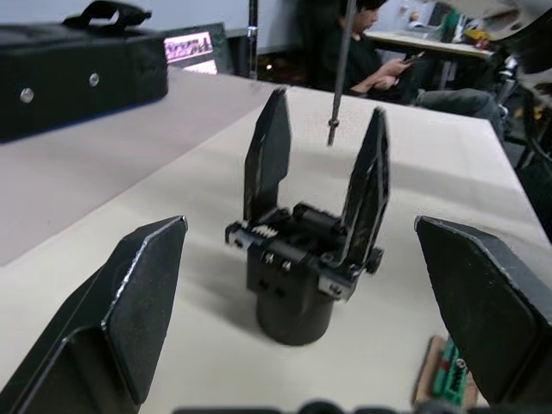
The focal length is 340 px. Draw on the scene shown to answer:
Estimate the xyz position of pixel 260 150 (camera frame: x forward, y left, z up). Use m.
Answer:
(0.164, 0.008, 0.027)

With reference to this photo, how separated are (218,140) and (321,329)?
1.033 ft

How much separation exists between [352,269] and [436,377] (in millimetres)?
81

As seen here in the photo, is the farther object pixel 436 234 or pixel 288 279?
pixel 288 279

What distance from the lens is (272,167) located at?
0.585ft

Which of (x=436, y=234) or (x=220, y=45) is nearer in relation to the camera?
(x=436, y=234)

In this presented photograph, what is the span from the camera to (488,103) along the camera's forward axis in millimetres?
1187

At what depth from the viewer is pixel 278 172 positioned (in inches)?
7.30

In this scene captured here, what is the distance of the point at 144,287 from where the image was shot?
0.073m

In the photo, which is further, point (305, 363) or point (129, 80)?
point (129, 80)

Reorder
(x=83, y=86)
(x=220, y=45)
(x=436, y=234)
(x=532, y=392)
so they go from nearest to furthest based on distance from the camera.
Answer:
(x=532, y=392), (x=436, y=234), (x=83, y=86), (x=220, y=45)

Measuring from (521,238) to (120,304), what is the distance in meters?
0.347

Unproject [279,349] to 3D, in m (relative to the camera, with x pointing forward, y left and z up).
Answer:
(0.198, -0.002, -0.083)

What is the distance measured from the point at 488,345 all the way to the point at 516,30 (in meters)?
0.273

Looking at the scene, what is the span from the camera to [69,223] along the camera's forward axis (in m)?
0.286

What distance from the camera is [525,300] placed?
6.0 centimetres

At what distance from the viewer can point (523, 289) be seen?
0.062m

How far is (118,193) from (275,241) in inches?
8.45

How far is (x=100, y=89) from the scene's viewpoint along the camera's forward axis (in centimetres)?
45.7

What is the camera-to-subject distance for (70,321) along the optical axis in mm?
59

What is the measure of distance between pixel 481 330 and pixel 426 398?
129mm

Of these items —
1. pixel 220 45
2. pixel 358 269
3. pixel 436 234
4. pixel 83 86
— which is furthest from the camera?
pixel 220 45

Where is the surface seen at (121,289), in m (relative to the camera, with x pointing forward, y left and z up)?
(0.064, 0.029, -0.016)
